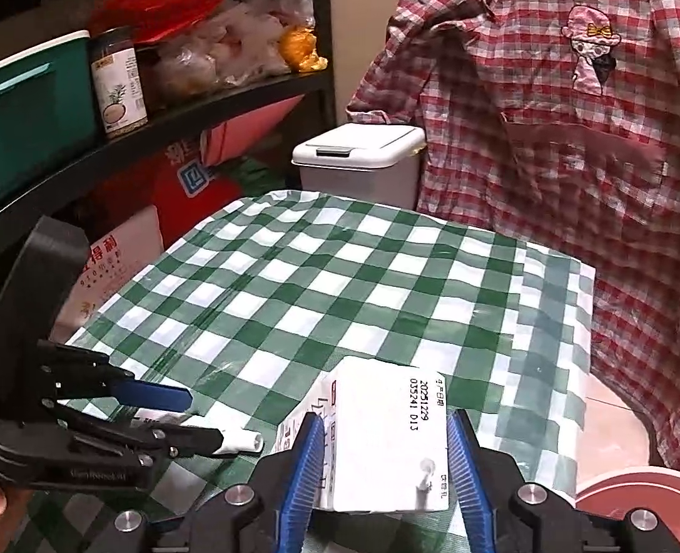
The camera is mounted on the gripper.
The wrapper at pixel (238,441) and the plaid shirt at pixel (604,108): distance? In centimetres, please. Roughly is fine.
63

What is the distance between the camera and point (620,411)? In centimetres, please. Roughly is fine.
52

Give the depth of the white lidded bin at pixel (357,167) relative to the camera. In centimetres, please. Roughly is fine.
62

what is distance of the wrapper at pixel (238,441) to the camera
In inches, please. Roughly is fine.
9

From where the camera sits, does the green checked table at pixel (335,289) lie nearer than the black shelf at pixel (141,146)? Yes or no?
Yes.

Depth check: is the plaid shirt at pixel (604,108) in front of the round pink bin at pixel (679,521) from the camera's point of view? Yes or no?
No.

